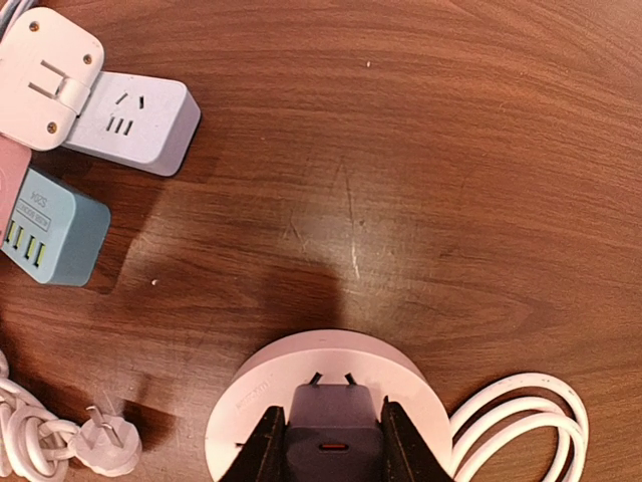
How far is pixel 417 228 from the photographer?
0.16 metres

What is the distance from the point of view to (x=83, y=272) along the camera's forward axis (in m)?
0.15

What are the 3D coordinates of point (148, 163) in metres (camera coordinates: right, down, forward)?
(-0.080, -0.034, 0.138)

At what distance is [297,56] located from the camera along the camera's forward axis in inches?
6.78

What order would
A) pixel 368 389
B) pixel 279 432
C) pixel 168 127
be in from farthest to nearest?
pixel 168 127
pixel 368 389
pixel 279 432

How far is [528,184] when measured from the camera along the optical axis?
0.16 m

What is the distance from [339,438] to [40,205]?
17.3cm

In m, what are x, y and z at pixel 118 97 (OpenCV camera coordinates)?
(-0.105, -0.071, 0.140)

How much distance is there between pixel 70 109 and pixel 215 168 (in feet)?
0.28

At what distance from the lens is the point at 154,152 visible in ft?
0.45

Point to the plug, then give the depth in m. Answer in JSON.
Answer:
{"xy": [331, 430], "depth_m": 0.083}

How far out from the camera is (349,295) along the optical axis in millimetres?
157

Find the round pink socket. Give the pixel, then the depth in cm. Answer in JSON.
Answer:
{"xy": [252, 387], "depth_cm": 11.7}

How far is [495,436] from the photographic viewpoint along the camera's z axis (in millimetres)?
143

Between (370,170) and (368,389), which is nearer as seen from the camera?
(368,389)

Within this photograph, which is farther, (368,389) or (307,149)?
(307,149)

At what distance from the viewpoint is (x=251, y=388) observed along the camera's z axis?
11.7 cm

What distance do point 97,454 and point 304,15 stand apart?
264 mm

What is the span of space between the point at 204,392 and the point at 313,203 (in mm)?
109
